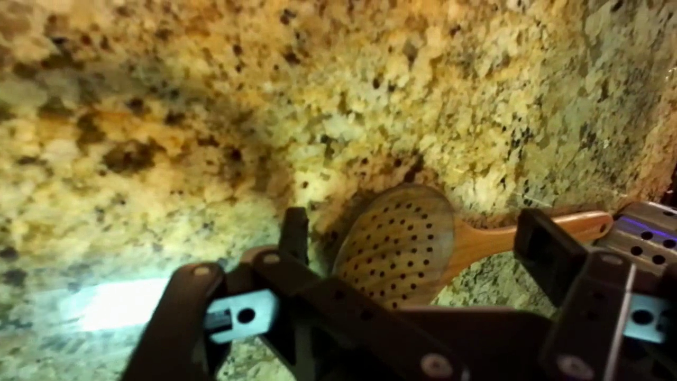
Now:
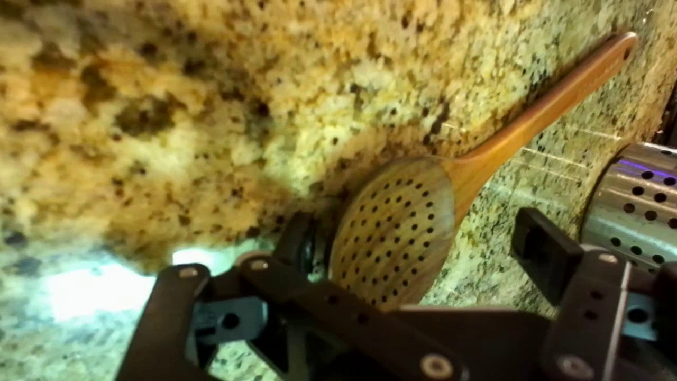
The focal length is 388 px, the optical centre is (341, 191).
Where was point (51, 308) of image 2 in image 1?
[31, 314]
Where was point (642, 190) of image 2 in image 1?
[641, 251]
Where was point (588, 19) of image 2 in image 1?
[574, 82]
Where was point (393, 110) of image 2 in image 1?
[364, 159]
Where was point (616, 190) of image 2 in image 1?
[615, 247]
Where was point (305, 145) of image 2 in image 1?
[275, 187]
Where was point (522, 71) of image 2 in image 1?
[502, 128]
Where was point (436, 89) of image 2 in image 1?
[409, 142]
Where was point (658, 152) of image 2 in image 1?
[661, 212]
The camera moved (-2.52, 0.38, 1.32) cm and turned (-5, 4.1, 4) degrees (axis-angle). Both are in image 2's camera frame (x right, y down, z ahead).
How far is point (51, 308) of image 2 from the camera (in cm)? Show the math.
In image 1: (31, 314)
Lens distortion: small
With the camera's turn undone = (31, 314) rotated by (5, -4.1, -4) degrees = (1, 307)
Disparity in x = 1 − 51 = -50 px
Pixels from centre = 1 − 341 = -340 px
Depth = (focal length × move right − pixels from centre × move ahead) / disparity = (388 × (-2.52) − (-340) × 1.32) / (-50) = (-977.76 − (-448.8)) / (-50) = -528.96 / (-50) = 10.6 cm
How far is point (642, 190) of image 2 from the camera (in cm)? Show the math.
In image 1: (641, 251)
Lens distortion: small
With the camera's turn undone = (641, 251) rotated by (5, -4.1, -4) degrees = (599, 196)
Disparity in x = 599 − 642 = -43 px
Pixels from centre = 599 − 341 = 258 px
Depth = (focal length × move right − pixels from centre × move ahead) / disparity = (388 × (-2.52) − 258 × 1.32) / (-43) = (-977.76 − 340.56) / (-43) = -1318.32 / (-43) = 30.7 cm
